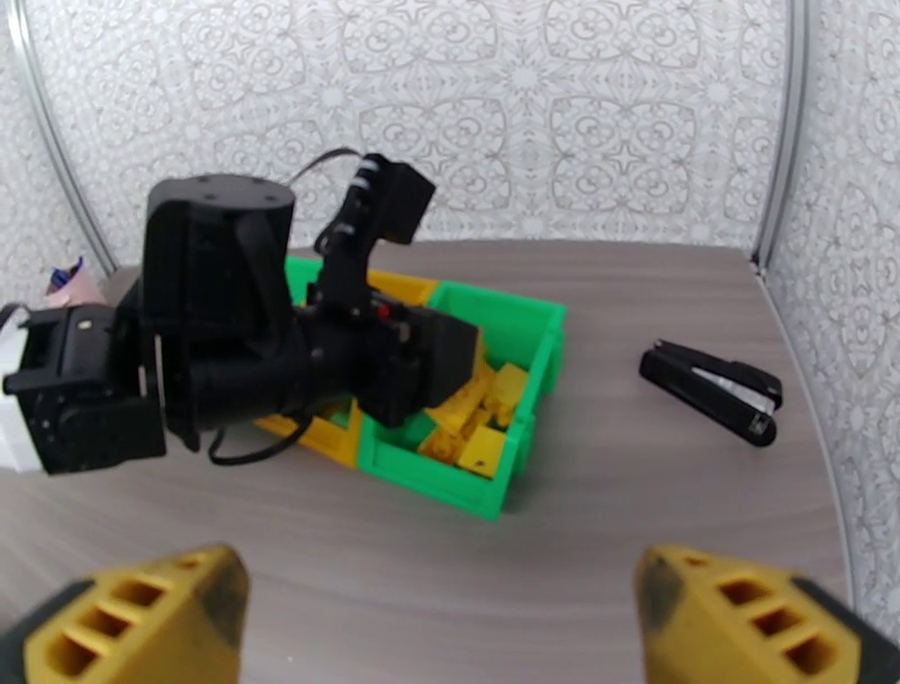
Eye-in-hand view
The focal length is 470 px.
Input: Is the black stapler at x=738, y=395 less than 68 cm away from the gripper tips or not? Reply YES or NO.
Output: YES
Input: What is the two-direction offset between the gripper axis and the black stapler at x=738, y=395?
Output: 26.1 cm to the right and 11.7 cm down
